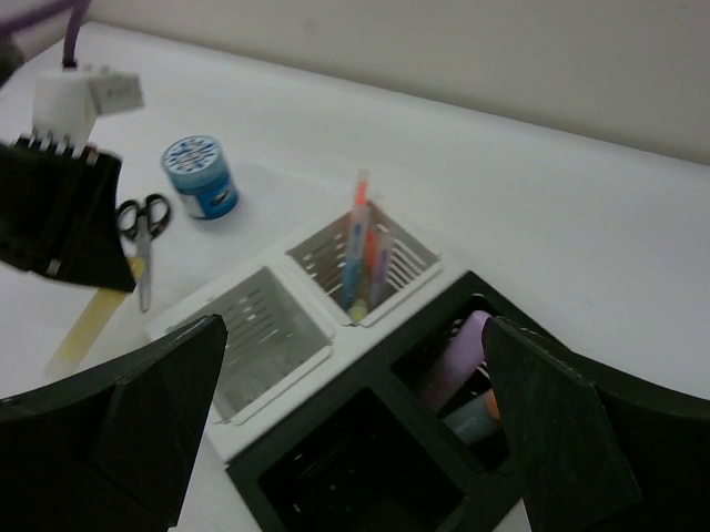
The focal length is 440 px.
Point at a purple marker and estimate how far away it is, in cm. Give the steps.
Location: (462, 357)
Endpoints: (445, 350), (474, 372)
Size in pixels = √((474 − 445)² + (372 − 350)²) = 36 px
True size ≈ 2.3 cm
Distance = focal length × true size / size in pixels = 440 × 2.3 / 36 = 28.1 cm
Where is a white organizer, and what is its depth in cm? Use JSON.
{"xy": [292, 340], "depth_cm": 37.3}
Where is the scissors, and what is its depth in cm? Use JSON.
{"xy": [139, 226], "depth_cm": 49.5}
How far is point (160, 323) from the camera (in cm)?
27.7
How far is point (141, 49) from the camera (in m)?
0.739
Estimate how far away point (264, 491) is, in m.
0.221
